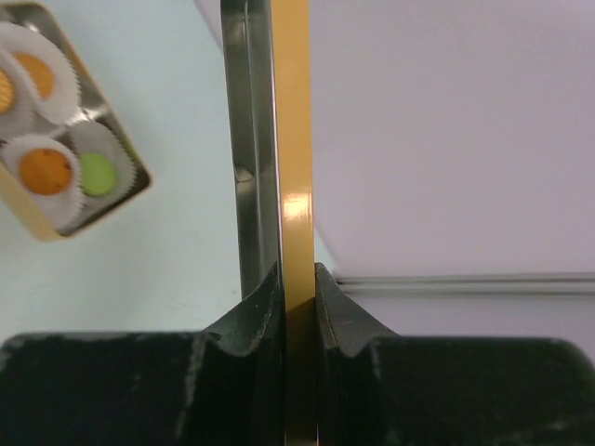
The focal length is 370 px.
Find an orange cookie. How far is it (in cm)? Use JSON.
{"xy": [44, 169], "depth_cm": 33.5}
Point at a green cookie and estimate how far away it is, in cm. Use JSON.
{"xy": [99, 176], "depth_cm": 38.0}
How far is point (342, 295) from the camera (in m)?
0.103
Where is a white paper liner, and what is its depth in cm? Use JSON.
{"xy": [62, 206], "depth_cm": 34.8}
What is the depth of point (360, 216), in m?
0.667
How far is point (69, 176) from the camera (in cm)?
34.8
